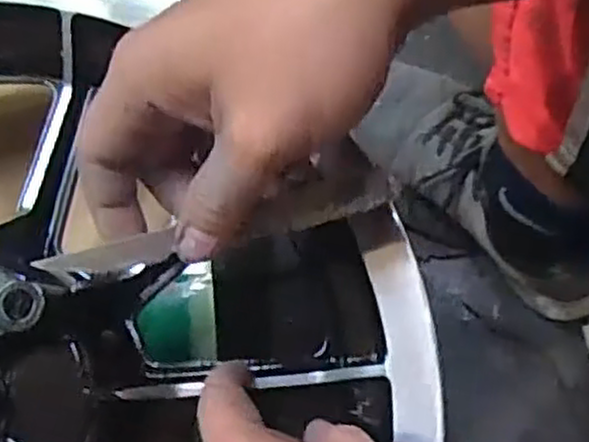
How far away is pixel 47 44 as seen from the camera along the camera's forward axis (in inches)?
15.51

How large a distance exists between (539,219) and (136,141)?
396 millimetres

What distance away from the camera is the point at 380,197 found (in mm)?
284

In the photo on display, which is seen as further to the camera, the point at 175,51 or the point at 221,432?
the point at 221,432

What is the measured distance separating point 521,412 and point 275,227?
0.455m

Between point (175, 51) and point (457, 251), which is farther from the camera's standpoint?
point (457, 251)

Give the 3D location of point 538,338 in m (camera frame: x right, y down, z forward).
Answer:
(0.217, 0.105, 0.675)

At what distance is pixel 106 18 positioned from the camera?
0.373m

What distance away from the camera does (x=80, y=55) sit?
0.388m

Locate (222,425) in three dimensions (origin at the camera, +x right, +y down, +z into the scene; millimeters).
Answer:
(-27, 76, 285)

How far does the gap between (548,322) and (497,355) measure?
0.055 metres

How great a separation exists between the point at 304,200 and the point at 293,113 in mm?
56

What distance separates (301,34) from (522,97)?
21.2 centimetres

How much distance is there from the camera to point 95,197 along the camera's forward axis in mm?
282

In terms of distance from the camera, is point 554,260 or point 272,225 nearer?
point 272,225

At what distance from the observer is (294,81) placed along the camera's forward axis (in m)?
0.233

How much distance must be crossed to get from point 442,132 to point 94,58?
344 millimetres

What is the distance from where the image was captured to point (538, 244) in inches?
23.30

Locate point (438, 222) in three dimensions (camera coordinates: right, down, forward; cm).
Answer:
(13.4, 0.1, 70.7)

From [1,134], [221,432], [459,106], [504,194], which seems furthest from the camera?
[459,106]

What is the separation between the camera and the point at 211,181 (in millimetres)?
259

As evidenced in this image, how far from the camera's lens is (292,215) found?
285mm

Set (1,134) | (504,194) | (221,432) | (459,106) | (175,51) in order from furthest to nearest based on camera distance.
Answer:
(459,106) > (504,194) > (1,134) > (221,432) > (175,51)
